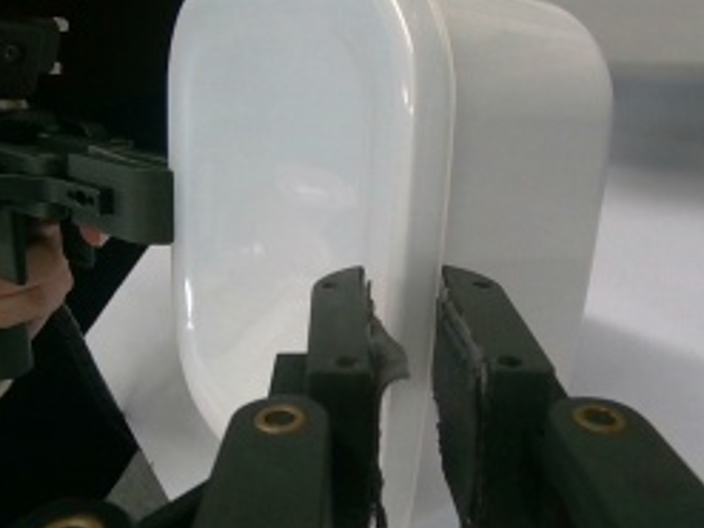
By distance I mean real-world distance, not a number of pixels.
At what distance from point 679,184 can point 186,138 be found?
176mm

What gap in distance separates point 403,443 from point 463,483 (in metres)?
0.02

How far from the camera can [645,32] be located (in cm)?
26.5

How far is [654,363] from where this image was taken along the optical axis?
20.3 centimetres

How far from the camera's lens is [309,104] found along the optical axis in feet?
0.43

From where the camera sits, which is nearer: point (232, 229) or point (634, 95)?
point (232, 229)

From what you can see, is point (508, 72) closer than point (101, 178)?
Yes

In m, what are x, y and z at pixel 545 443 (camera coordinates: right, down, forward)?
(0.022, 0.020, 0.069)

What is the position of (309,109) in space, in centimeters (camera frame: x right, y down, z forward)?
(-0.9, -3.2, 13.2)

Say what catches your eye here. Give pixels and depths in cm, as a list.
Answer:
- white container (289, 186): 15.0 cm

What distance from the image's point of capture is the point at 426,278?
0.313ft

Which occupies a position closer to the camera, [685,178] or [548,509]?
[548,509]

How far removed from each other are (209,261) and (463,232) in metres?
0.10

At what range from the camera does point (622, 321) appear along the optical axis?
0.22 metres

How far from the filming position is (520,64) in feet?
0.37

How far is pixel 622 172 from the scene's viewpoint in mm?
249

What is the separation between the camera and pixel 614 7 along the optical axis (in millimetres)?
286

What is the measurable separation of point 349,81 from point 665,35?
204 millimetres
